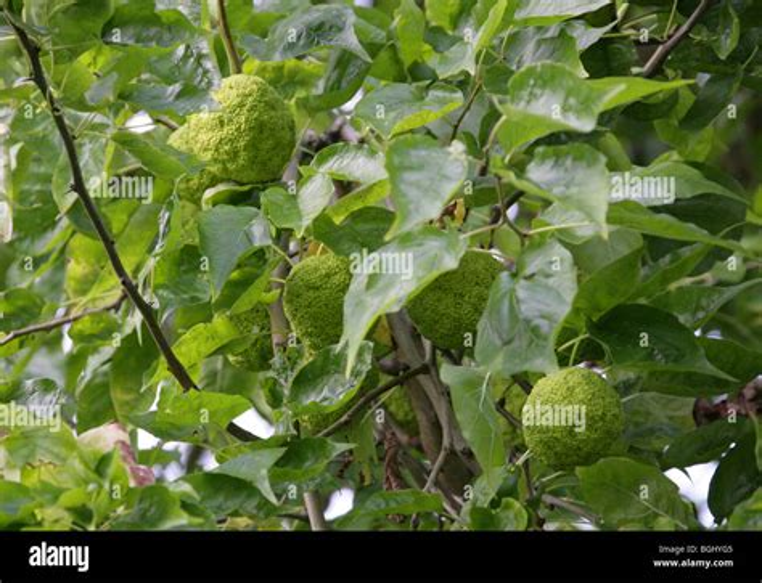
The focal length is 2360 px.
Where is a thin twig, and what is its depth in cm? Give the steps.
Pixel: (370, 399)
Edge pixels: (317, 436), (425, 365)
Size in the image = √((425 − 317)² + (436 − 365)²) = 129 px
Real size ≈ 12.5 cm
Depth = focal length × real size ÷ size in the image = 2360 × 12.5 ÷ 129 = 228.7 cm
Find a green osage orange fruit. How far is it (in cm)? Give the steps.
Pixel: (238, 137)
Edge pixels: (177, 187), (282, 100)
Size in the image = √((282 − 177)² + (187 − 100)²) = 136 px
Real size ≈ 13.2 cm
Depth = focal length × real size ÷ size in the image = 2360 × 13.2 ÷ 136 = 229.1 cm
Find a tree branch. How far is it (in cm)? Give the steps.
Pixel: (100, 224)
Edge pixels: (4, 8), (241, 439)
Size in the image = √((241 − 4)² + (439 − 8)²) = 492 px
Real size ≈ 46.2 cm
Depth = focal length × real size ÷ size in the image = 2360 × 46.2 ÷ 492 = 221.6 cm
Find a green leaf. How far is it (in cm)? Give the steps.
Pixel: (650, 341)
Edge pixels: (590, 323), (729, 376)
Size in the image = √((729 − 590)² + (376 − 323)²) = 149 px
Real size ≈ 13.7 cm
Depth = focal length × real size ÷ size in the image = 2360 × 13.7 ÷ 149 = 217.0 cm
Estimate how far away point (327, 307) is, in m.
2.23
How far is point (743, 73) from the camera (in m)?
2.54
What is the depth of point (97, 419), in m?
2.49
